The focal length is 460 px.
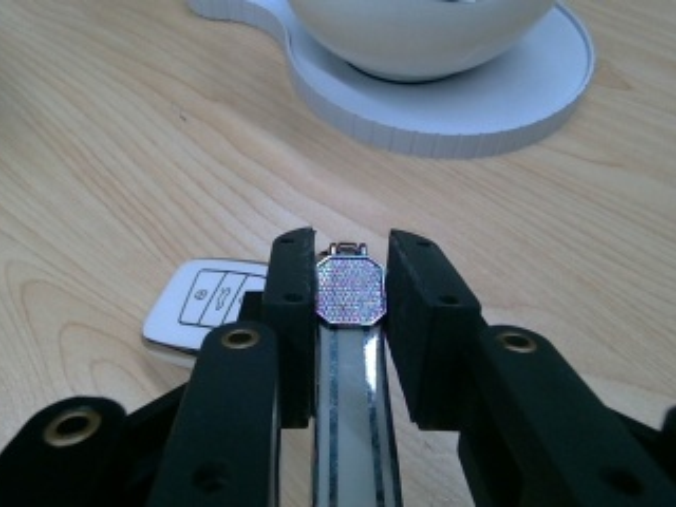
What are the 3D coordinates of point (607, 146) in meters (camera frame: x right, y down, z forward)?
(0.133, -0.053, 0.233)

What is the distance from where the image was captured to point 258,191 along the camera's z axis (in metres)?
0.211

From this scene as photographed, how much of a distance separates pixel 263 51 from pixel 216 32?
0.037 metres

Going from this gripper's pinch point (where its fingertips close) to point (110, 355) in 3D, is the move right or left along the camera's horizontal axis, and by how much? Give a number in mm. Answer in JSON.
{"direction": "left", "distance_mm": 87}

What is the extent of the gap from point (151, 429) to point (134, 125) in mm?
210

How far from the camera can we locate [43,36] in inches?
11.01

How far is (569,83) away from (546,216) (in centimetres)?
8.1

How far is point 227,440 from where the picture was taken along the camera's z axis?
52 mm

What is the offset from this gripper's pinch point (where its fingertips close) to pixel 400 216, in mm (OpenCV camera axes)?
(24, -23, 93)

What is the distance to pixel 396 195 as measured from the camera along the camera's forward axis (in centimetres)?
21.2

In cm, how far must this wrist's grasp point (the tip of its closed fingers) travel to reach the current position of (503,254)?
10.6

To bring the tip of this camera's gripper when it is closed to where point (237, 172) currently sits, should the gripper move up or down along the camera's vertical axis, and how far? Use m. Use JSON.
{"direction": "up", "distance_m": 0.045}

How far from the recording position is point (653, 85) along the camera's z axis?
0.858ft

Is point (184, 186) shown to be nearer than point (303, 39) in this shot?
Yes

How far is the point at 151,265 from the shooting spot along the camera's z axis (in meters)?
0.188

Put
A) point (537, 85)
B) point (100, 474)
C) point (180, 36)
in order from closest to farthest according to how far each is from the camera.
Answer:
point (100, 474) → point (537, 85) → point (180, 36)

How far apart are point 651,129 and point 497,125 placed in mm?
88

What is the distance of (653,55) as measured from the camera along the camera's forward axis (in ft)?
0.908

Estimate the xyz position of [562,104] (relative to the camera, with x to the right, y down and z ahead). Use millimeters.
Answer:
(110, -73, 229)

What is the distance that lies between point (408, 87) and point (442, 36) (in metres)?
0.047

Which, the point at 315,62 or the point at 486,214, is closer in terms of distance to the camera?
the point at 486,214

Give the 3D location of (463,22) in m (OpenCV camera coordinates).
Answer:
(0.049, -0.091, 0.183)

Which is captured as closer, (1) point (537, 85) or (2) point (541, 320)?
(2) point (541, 320)

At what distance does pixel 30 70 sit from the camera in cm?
26.1

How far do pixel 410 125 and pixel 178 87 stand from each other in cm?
13.3

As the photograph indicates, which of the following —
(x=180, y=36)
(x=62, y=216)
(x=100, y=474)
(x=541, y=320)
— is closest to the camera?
(x=100, y=474)

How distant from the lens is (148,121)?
237 mm
